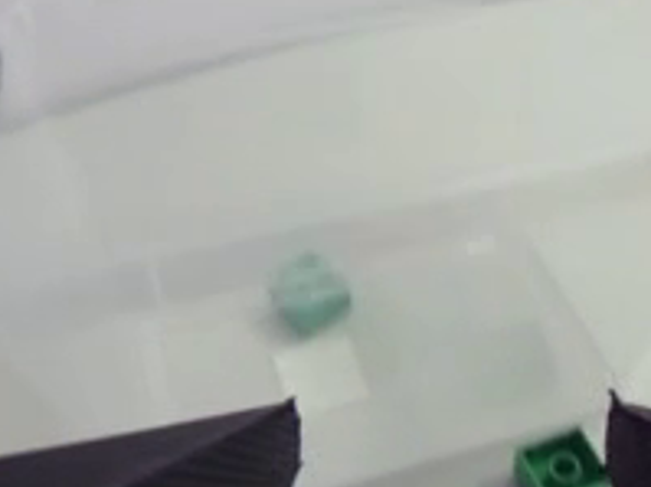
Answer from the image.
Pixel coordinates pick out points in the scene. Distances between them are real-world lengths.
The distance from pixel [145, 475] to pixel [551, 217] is 14.9 centimetres.
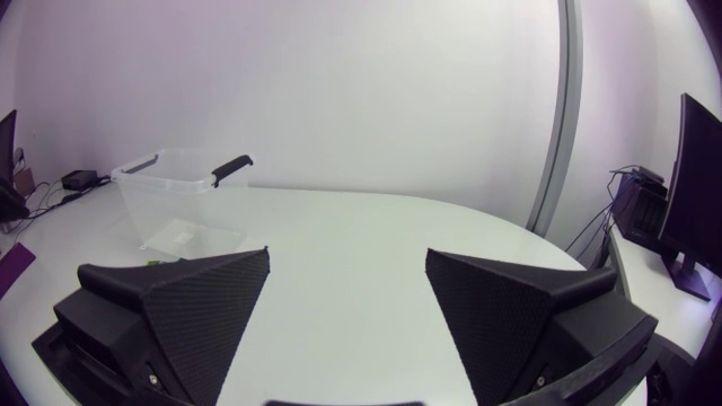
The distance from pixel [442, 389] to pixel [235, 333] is 28.7 centimetres.
